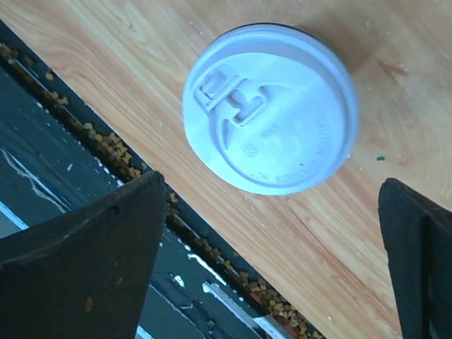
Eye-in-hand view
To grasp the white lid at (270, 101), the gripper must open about 9 centimeters.
